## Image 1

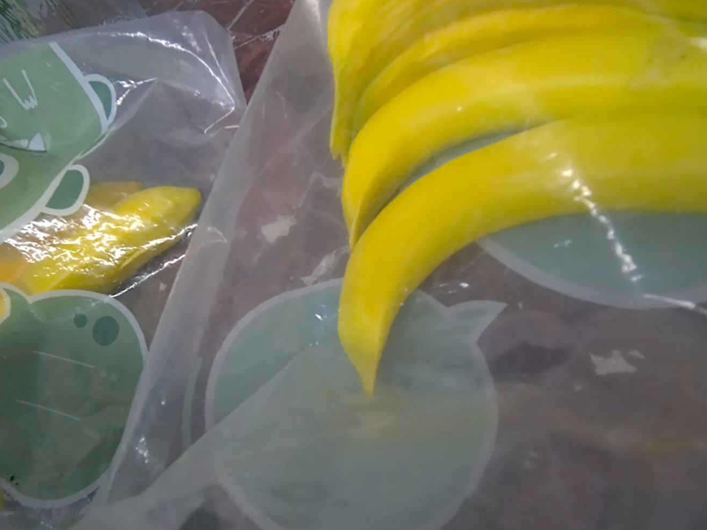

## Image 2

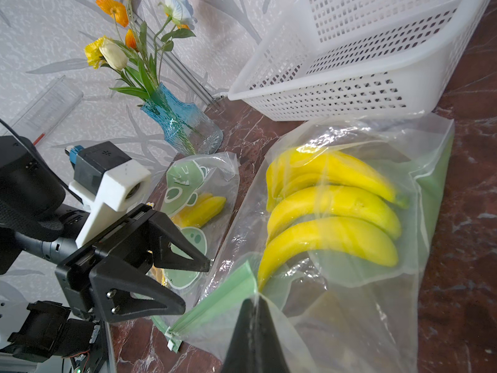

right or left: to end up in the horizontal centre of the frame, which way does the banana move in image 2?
left
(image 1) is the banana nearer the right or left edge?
right
